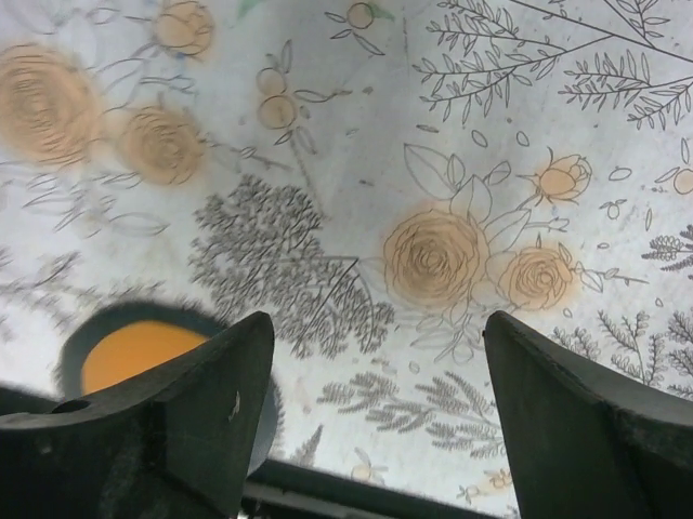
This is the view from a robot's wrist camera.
Query: Between the spot at 574,362 and the spot at 505,189, which is further from where the shot was taken? Reply in plain English.
Result: It's the spot at 505,189.
Query: the camera and the spot at 624,407 less than 8.9 centimeters apart?
Result: yes
Query: does the spot at 522,319 sit further than 43 centimeters away from the lens
Result: no
Query: What is the depth value of the spot at 375,205? Reply in plain English.
Result: 17.2 centimeters.
Query: How much more distant than the spot at 546,456 is the spot at 628,157? Reply in plain English.
Result: Estimated 7.1 centimeters.
Query: How far is it from the spot at 624,407 over to the spot at 628,157? Reply in plain English.
Result: Best guess: 12.6 centimeters.
